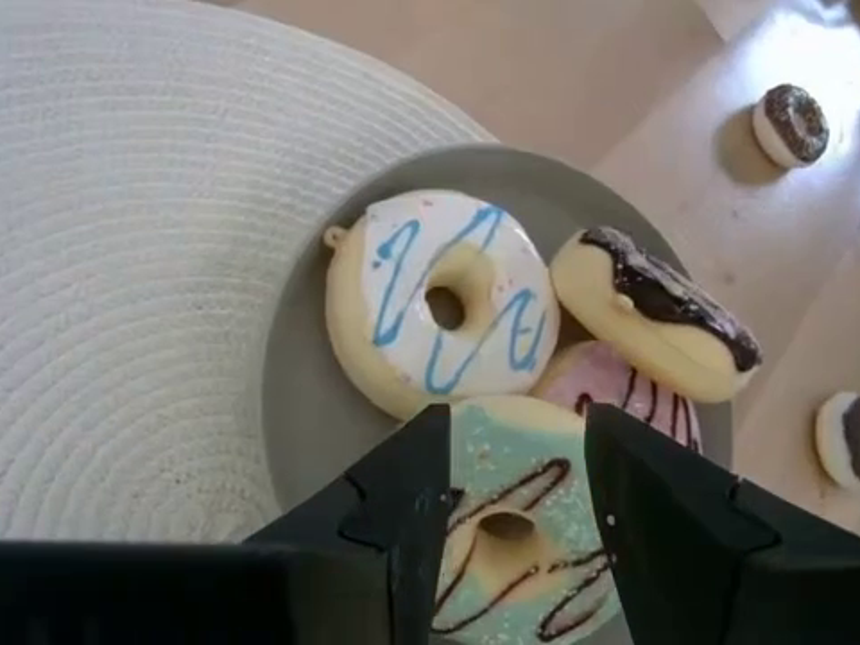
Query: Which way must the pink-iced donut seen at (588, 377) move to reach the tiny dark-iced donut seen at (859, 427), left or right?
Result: Right
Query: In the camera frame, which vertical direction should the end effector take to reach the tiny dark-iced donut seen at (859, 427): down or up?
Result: Down
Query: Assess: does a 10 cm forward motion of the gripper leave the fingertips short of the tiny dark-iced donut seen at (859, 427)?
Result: Yes
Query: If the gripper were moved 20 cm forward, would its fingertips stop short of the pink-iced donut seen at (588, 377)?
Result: No
